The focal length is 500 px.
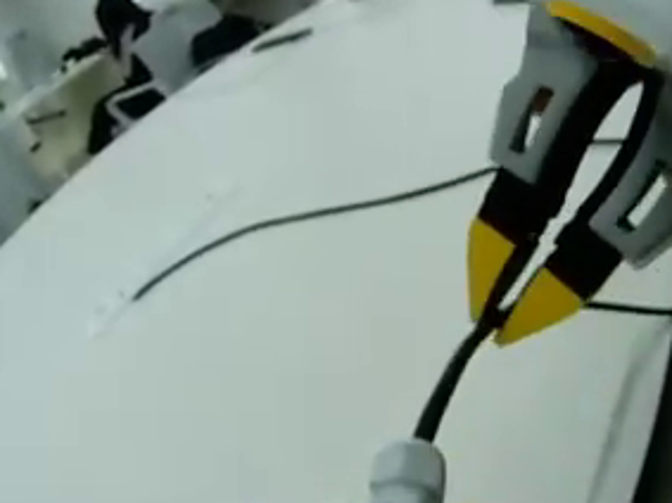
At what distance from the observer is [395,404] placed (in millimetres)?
363

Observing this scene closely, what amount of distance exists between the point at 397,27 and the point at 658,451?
1.046m

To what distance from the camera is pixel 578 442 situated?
288 millimetres

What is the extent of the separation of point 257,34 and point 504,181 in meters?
1.622

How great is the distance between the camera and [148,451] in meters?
0.403

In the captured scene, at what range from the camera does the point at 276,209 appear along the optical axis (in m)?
0.621

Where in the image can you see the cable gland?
(404, 492)

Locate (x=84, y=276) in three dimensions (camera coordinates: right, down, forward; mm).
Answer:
(-374, 31, 680)

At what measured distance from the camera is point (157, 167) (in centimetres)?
89.0

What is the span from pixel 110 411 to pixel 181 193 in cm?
39.4

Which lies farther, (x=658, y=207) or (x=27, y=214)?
(x=27, y=214)

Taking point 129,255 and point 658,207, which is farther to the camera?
point 129,255

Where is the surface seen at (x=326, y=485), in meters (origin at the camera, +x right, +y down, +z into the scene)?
(-0.010, 0.165, 0.330)

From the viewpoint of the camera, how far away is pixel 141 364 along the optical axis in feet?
1.620

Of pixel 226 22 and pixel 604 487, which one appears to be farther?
pixel 226 22

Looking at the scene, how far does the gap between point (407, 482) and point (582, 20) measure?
0.112 meters

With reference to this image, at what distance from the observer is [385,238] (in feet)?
1.676

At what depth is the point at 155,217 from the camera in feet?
2.395
